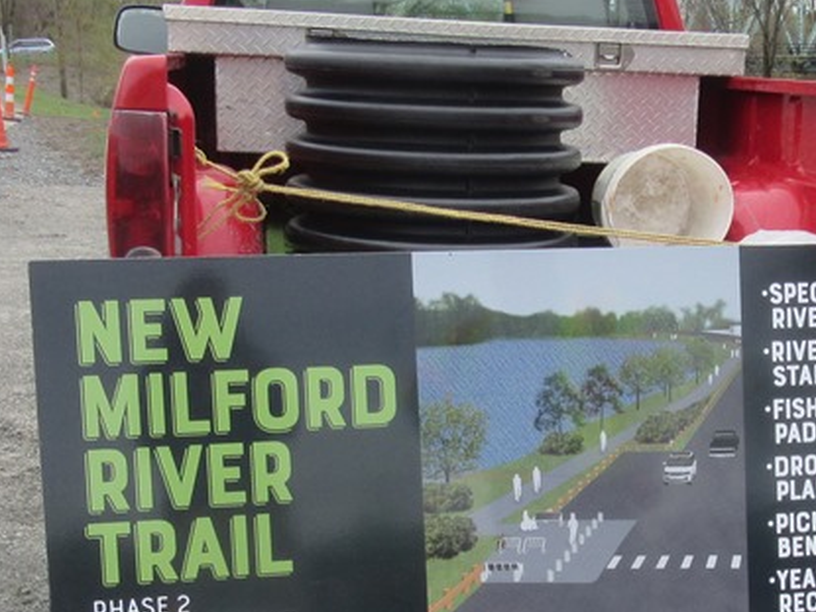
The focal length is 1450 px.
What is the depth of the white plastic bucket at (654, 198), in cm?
352.9
